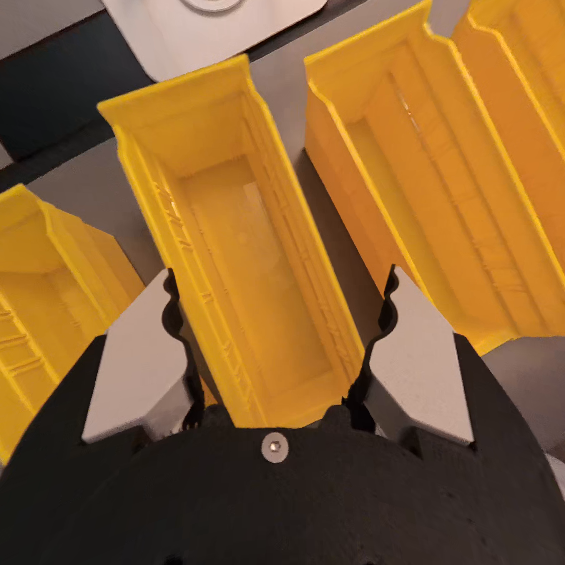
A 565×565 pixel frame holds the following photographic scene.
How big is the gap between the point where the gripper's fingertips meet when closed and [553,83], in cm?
32.6

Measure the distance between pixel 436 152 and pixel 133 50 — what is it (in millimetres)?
326

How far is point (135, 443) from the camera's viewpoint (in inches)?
2.17

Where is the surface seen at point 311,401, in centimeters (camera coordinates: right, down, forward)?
(2.9, 11.7, 23.3)

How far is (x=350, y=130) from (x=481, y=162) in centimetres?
13.8

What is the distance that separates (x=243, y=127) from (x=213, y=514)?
25.7 cm

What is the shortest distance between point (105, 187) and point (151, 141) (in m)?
0.101

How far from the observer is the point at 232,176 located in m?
0.261

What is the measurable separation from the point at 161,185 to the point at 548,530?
251 millimetres

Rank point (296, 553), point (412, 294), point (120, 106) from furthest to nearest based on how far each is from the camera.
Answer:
1. point (120, 106)
2. point (412, 294)
3. point (296, 553)

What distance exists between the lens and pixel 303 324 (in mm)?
269

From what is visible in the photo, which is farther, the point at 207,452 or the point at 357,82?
the point at 357,82

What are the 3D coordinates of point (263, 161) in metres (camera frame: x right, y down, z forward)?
(-0.016, -0.106, 0.208)

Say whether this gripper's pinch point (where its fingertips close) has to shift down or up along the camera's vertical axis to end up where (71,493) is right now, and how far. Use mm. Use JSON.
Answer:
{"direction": "down", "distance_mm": 56}

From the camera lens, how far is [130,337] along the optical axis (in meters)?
0.082

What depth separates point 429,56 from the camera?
7.29 inches

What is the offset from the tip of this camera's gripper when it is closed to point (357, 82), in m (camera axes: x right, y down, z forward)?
(0.067, -0.163, 0.057)

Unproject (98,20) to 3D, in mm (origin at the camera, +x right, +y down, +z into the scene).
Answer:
(-194, -276, 250)

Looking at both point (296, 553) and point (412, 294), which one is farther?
point (412, 294)

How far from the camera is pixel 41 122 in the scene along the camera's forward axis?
0.247 meters

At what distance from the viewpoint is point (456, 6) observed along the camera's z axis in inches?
10.92

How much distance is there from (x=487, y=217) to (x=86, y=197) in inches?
15.33

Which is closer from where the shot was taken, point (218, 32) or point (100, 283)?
point (100, 283)

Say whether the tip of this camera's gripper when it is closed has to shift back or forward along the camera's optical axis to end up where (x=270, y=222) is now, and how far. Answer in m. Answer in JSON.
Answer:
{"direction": "forward", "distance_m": 0.112}

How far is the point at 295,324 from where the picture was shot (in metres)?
0.268

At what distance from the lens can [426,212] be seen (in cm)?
25.9

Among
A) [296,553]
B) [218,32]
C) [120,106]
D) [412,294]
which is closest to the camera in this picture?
[296,553]
